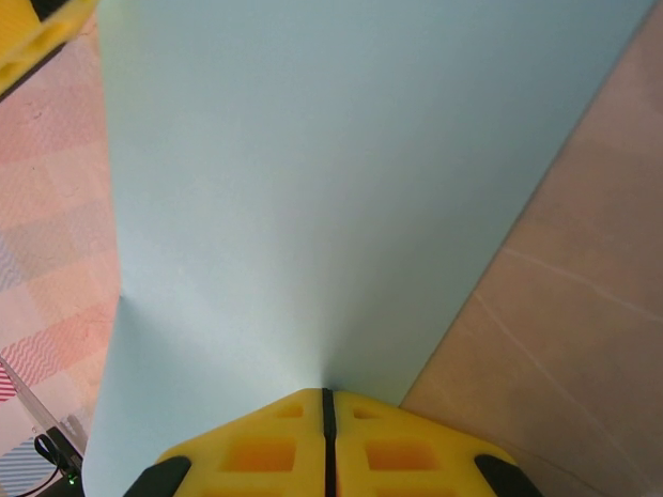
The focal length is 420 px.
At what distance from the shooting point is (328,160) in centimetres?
6.6

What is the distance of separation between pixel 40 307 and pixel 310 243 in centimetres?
27.0

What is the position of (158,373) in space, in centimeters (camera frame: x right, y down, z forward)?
(-6.5, 4.7, 15.6)

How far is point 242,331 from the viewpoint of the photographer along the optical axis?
103 mm

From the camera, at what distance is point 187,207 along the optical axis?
0.097 metres

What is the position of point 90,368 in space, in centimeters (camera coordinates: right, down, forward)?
(-14.2, 7.1, 24.3)

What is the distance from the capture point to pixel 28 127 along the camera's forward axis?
146 millimetres

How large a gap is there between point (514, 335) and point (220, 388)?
3.68 inches

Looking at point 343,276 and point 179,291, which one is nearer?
point 343,276

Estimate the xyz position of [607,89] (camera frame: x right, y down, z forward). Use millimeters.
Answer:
(27, -15, 41)

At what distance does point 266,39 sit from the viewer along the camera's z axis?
0.064 meters

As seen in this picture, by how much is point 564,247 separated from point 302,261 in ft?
0.146

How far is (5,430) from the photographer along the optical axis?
657 mm

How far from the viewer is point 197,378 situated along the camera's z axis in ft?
0.438

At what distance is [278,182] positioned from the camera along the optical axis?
0.245ft

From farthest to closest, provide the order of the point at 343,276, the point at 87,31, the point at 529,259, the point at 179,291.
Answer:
the point at 179,291 → the point at 87,31 → the point at 343,276 → the point at 529,259

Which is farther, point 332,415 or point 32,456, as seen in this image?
point 32,456

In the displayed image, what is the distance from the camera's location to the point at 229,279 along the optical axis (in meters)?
0.097

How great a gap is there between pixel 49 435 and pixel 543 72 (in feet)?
2.035

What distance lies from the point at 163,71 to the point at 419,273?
2.53 inches

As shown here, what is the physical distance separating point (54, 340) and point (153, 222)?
0.234 metres

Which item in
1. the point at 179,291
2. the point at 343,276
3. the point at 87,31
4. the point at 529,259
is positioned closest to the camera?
the point at 529,259
